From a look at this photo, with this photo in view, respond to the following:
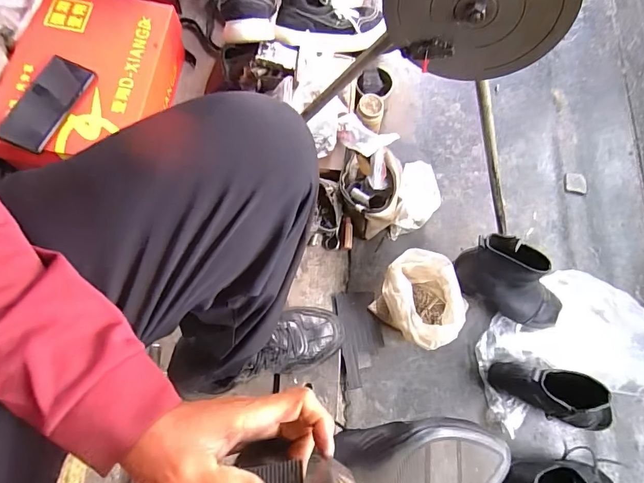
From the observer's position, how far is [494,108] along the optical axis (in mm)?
827

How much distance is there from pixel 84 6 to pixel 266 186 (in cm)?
61.6

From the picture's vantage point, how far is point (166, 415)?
290 mm

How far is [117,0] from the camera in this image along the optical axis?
692 millimetres

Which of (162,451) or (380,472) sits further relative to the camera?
(380,472)

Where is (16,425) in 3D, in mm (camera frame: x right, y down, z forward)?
(-232, 140, 321)

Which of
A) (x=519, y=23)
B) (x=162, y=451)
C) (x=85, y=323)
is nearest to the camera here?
(x=162, y=451)

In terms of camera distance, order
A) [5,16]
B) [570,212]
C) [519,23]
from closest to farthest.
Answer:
[519,23] < [5,16] < [570,212]

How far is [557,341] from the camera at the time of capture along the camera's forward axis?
2.151ft

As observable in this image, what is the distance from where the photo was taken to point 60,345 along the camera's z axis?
286 millimetres

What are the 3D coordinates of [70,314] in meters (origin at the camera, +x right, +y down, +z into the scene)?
(-0.172, 0.051, 0.289)

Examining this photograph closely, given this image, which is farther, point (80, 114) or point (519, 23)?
point (80, 114)

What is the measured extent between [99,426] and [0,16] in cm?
66.0

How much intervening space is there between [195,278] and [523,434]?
2.007ft

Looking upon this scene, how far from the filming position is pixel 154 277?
32.9 centimetres

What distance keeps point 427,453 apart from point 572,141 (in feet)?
2.501

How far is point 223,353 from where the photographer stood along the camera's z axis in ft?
1.672

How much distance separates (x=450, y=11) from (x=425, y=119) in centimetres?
45.4

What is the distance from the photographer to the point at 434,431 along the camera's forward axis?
314mm

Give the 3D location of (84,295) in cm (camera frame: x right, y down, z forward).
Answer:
(-16.9, 3.9, 30.0)

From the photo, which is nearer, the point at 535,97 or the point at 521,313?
the point at 521,313

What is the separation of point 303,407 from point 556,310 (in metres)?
0.573

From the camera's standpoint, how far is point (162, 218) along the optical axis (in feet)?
1.028
